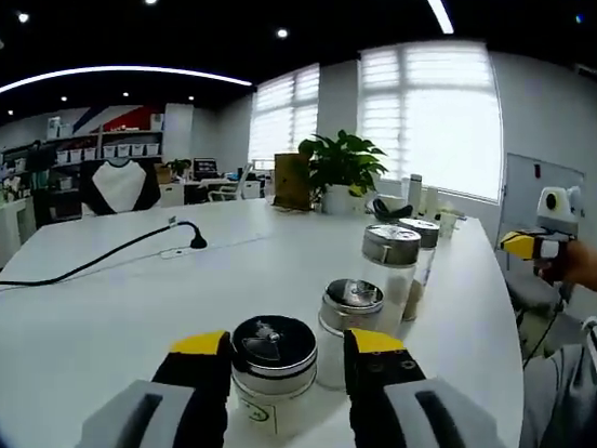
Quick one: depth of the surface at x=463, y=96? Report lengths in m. 1.588 m
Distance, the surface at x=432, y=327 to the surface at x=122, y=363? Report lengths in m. 0.346 m
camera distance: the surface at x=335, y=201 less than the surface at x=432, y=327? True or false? false
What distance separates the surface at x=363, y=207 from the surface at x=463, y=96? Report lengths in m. 1.997 m
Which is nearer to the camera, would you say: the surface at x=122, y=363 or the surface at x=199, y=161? the surface at x=122, y=363
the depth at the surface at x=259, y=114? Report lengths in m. 3.897 m
